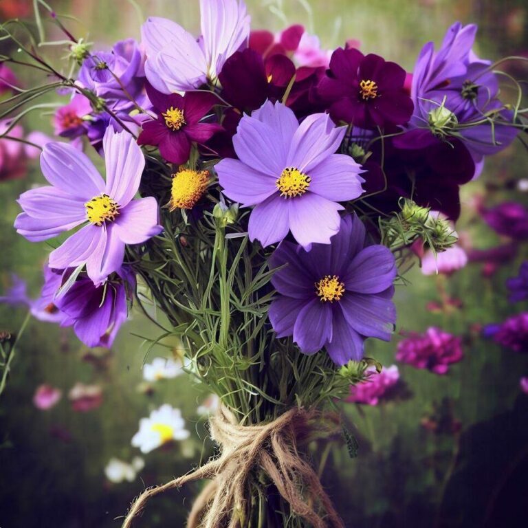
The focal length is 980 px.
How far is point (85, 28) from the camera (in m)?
0.775
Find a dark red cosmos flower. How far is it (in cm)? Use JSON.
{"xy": [365, 90], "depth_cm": 49.6}
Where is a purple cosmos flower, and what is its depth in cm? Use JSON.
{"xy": [90, 205], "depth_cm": 49.4}
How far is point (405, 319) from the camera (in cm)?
78.8
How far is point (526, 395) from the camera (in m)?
0.784
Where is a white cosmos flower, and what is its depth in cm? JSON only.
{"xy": [160, 429], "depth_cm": 79.2}
